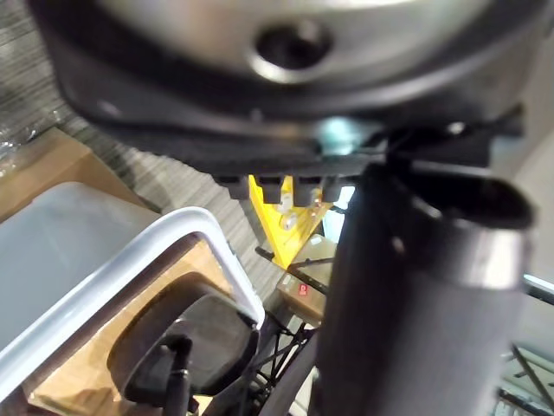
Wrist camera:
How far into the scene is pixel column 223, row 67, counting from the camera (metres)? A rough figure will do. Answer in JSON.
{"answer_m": 0.04}
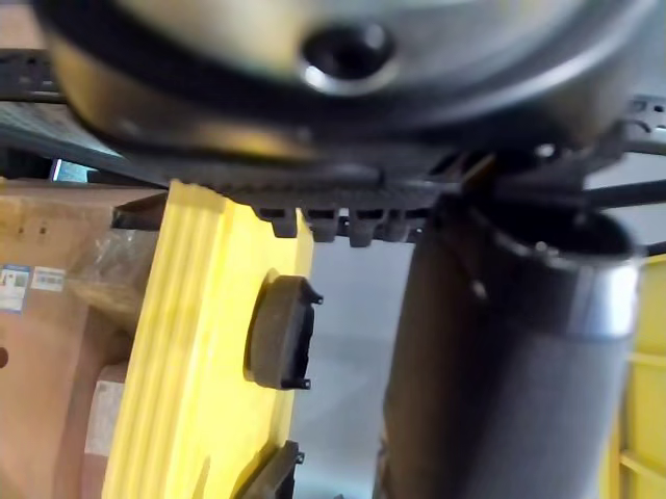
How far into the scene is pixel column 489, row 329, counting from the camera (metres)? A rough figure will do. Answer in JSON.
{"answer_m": 0.05}
